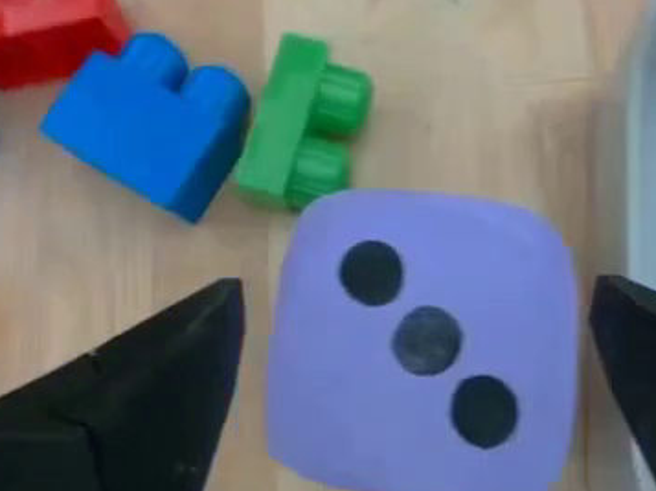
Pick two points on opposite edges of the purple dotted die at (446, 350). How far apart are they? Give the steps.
True span ≈ 7.7 cm
Opposite edges: (274, 331), (575, 365)
Span in the image = √((575 − 274)² + (365 − 331)²) = 303 px
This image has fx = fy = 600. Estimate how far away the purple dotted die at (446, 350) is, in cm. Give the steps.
Depth = focal length × true span ÷ span in the image = 600 × 7.7 ÷ 303 = 15.2 cm
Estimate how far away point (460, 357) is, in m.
0.150
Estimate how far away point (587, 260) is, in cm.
23.1
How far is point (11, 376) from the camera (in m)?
0.233
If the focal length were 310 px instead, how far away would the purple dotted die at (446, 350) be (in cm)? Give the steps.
Depth = focal length × true span ÷ span in the image = 310 × 7.7 ÷ 303 = 7.9 cm
